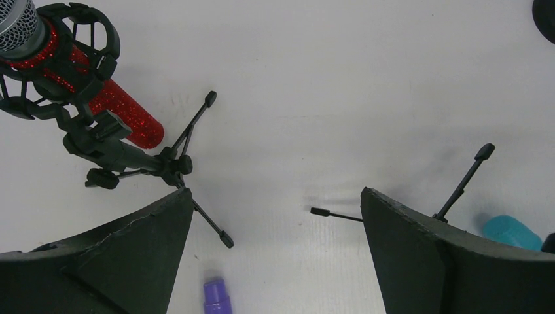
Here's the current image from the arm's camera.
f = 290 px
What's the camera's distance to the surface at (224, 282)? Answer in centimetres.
approximately 34.7 centimetres
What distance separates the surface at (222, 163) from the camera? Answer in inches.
approximately 14.5 inches
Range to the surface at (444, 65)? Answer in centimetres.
approximately 39.5 centimetres
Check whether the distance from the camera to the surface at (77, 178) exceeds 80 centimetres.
no
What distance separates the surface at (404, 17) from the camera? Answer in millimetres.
approximately 406 millimetres
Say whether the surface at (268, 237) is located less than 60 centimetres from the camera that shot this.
yes
